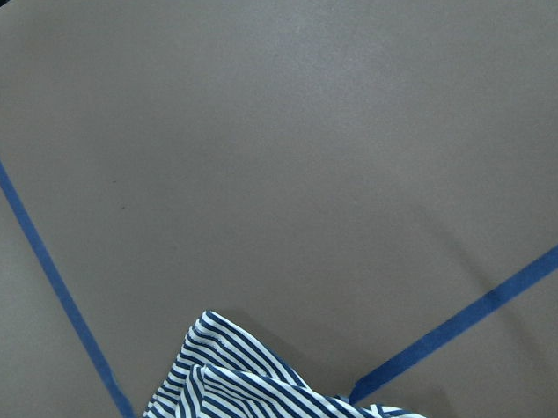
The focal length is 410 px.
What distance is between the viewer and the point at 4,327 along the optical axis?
1.016ft

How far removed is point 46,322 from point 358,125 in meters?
0.27

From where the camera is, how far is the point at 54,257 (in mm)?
306

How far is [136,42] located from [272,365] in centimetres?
25.3

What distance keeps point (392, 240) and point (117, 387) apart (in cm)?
21.0

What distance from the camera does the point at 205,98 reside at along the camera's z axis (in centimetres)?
28.9

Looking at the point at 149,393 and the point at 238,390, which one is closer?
the point at 238,390

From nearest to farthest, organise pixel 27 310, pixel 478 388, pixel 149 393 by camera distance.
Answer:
1. pixel 478 388
2. pixel 149 393
3. pixel 27 310

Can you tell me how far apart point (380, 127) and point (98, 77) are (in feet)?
0.71

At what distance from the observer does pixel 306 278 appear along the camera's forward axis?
25.5cm

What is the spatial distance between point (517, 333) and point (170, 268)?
21.6 centimetres

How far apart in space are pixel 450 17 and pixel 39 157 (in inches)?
12.32

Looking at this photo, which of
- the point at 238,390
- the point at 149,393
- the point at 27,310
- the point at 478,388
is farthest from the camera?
the point at 27,310

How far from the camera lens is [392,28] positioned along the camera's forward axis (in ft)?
0.85

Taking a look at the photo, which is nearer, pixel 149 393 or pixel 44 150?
pixel 149 393

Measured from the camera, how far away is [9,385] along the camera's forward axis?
0.30 m

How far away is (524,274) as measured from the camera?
0.740 feet

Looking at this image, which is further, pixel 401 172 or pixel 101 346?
pixel 101 346

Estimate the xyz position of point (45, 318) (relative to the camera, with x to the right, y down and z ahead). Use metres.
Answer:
(-0.173, 0.081, 0.301)

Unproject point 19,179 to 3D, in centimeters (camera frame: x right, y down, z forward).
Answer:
(-20.6, -2.3, 32.2)

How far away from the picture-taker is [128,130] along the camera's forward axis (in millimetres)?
302

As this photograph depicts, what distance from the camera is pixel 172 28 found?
303mm

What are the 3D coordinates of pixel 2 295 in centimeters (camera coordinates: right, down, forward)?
(-21.4, 6.7, 31.4)
